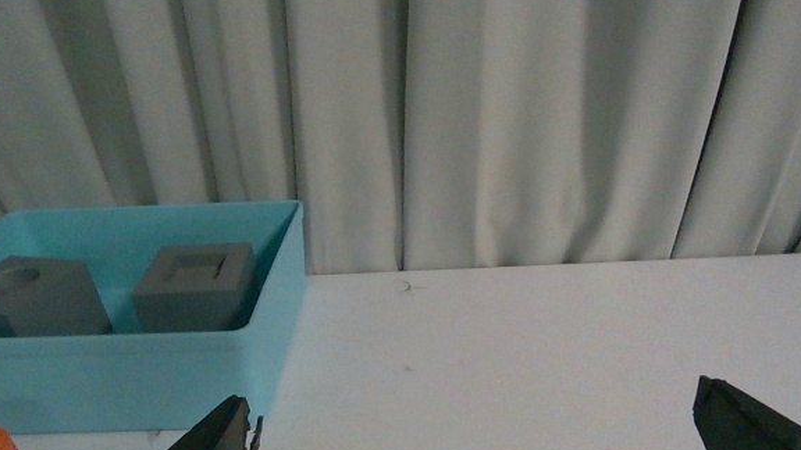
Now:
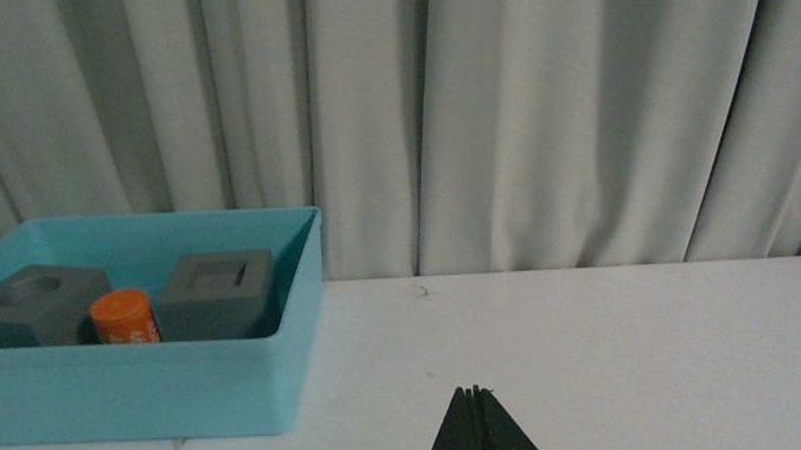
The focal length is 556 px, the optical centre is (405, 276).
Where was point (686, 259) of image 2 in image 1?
[672, 255]
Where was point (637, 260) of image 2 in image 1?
[624, 256]
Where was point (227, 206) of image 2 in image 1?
[210, 199]
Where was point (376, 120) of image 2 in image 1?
[357, 114]
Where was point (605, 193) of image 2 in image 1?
[590, 189]
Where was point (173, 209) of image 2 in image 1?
[156, 202]
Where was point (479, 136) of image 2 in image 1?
[461, 131]
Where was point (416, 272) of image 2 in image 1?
[400, 267]
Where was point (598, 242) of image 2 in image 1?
[584, 238]
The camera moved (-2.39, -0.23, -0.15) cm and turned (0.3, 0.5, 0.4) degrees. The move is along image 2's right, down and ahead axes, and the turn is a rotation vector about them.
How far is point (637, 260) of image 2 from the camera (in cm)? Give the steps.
Match in image 1: (624, 256)
Lens distortion: small
With the camera's turn undone = (624, 256) rotated by (-0.3, -0.5, -0.4) degrees = (618, 257)
Disparity in x = 618 − 637 = -19 px
Pixels from centre = 618 − 405 = 213 px
Depth = (focal length × move right − pixels from centre × move ahead) ÷ disparity = (556 × (-2.39) − 213 × (-0.15)) ÷ (-19) = (-1328.84 − (-31.95)) ÷ (-19) = -1296.89 ÷ (-19) = 68.3 cm
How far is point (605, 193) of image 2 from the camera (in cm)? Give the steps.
Match in image 1: (590, 189)
Lens distortion: small
With the camera's turn undone = (590, 189) rotated by (-0.3, -0.5, -0.4) degrees = (584, 191)
Disparity in x = 584 − 605 = -21 px
Pixels from centre = 584 − 405 = 179 px
Depth = (focal length × move right − pixels from centre × move ahead) ÷ disparity = (556 × (-2.39) − 179 × (-0.15)) ÷ (-21) = (-1328.84 − (-26.85)) ÷ (-21) = -1301.99 ÷ (-21) = 62.0 cm
